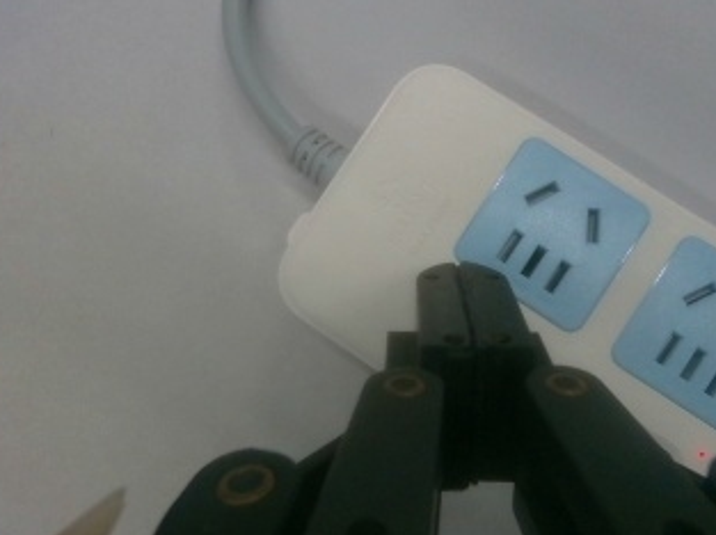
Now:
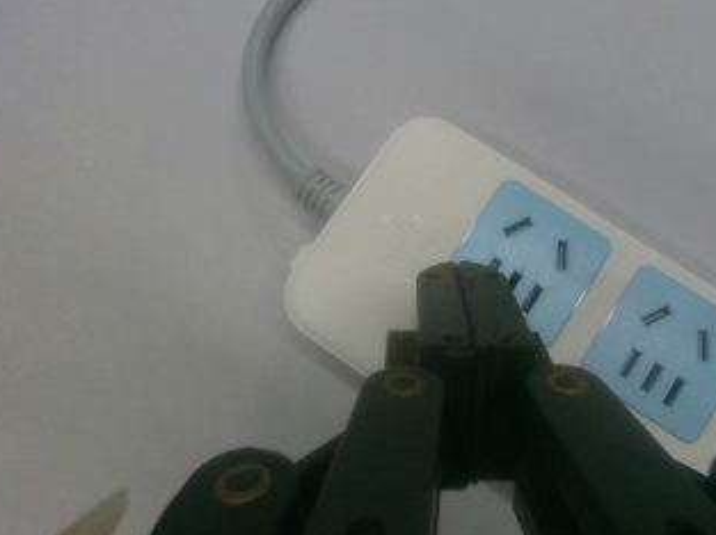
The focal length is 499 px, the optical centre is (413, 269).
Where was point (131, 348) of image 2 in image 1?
[121, 330]
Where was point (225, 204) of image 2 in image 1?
[212, 169]
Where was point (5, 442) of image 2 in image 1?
[0, 428]
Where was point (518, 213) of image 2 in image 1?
[542, 177]
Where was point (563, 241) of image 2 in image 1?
[595, 209]
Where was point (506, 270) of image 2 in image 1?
[526, 248]
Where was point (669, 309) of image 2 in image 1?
out of view
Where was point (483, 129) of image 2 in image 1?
[500, 74]
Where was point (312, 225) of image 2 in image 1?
[309, 191]
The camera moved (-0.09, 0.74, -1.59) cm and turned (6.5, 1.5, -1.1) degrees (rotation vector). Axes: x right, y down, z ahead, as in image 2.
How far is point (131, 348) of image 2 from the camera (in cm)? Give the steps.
Match in image 1: (121, 330)
Lens distortion: small
With the camera's turn undone = (121, 330) rotated by (-6.5, -1.5, 1.1) degrees = (95, 384)
Parallax in x = 95 − 131 = -36 px
Pixels from centre = 95 − 413 = -318 px
Depth = (focal length × move right − pixels from centre × move ahead) ÷ parallax = (499 × (-0.09) − (-318) × (-1.59)) ÷ (-36) = (-44.91 − 505.62) ÷ (-36) = -550.53 ÷ (-36) = 15.3 cm
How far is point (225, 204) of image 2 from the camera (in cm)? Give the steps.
Match in image 1: (212, 169)
Lens distortion: small
With the camera's turn undone = (212, 169) rotated by (-6.5, -1.5, 1.1) degrees = (202, 222)
Parallax in x = 202 − 225 = -23 px
Pixels from centre = 202 − 413 = -211 px
Depth = (focal length × move right − pixels from centre × move ahead) ÷ parallax = (499 × (-0.09) − (-211) × (-1.59)) ÷ (-23) = (-44.91 − 335.49) ÷ (-23) = -380.4 ÷ (-23) = 16.5 cm
